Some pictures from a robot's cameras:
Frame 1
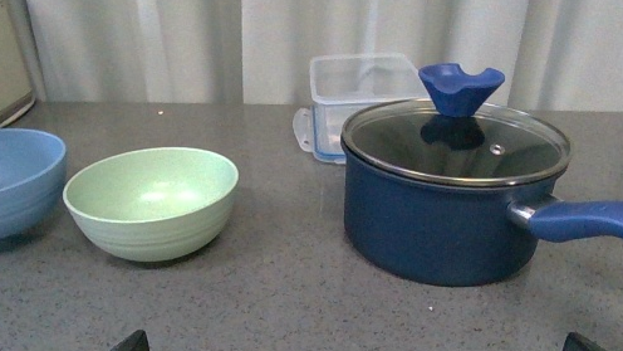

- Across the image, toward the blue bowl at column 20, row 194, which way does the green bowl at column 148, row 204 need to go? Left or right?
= left
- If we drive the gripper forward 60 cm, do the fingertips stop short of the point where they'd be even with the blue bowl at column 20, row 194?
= No.
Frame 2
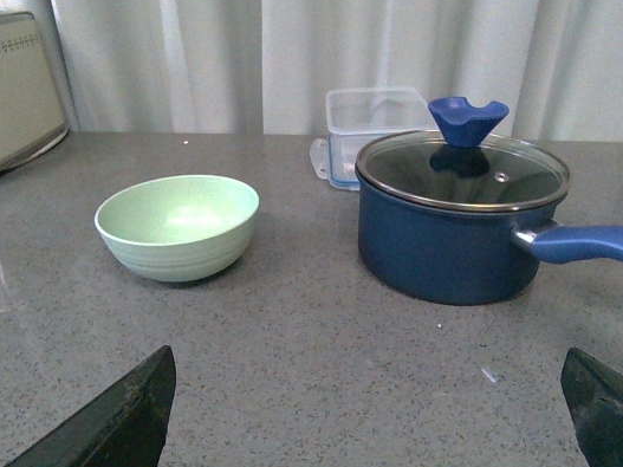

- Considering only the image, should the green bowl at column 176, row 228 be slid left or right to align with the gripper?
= right
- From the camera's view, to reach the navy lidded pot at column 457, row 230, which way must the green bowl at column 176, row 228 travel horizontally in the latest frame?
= right
